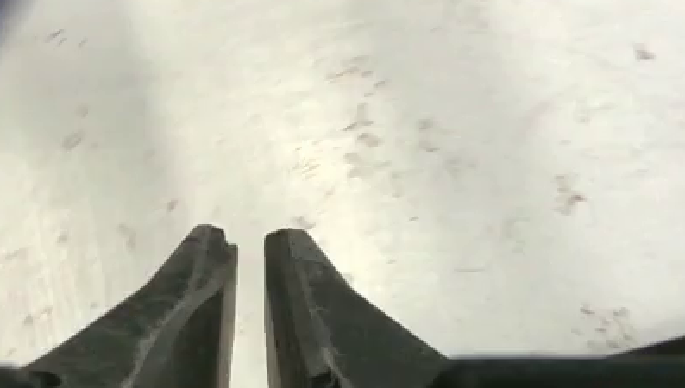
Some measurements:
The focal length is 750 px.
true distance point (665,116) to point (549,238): 9.5 centimeters
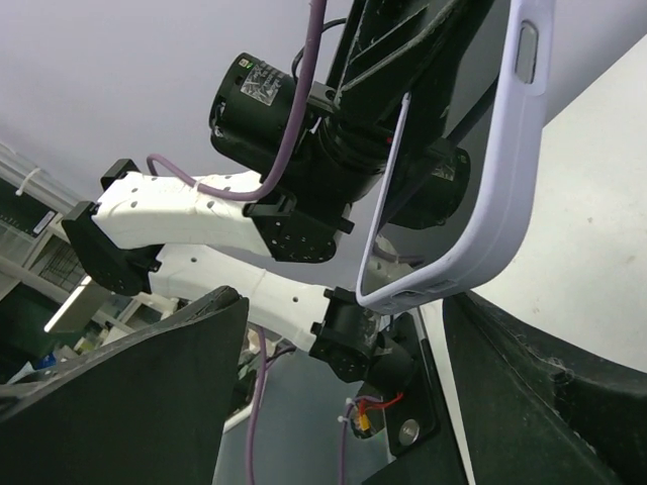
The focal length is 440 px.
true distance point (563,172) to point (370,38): 45.4 centimeters
